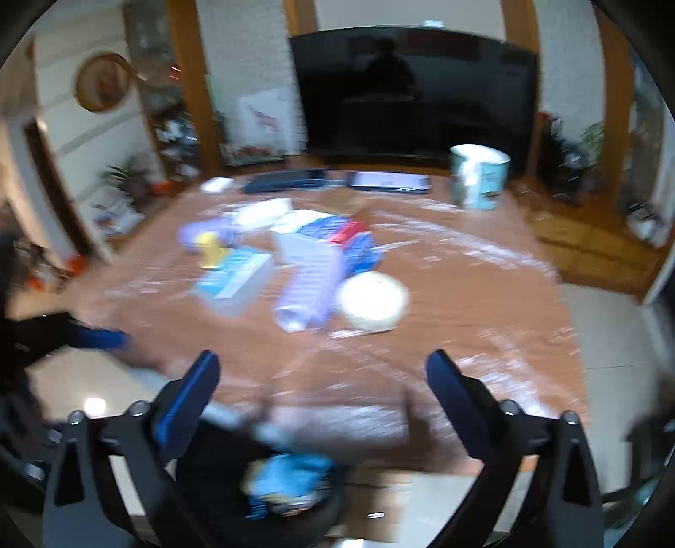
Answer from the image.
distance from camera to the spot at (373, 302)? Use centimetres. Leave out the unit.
21.1

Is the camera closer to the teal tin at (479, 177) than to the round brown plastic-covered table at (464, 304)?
no

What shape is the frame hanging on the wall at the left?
Round or oval

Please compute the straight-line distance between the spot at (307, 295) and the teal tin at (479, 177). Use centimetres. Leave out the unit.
29.7

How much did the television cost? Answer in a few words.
Can't tell from the photo

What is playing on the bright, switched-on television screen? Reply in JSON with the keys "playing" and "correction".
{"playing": null, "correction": "The television screen is dark, with nothing playing on it."}

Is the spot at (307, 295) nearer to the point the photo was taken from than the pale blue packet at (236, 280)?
yes

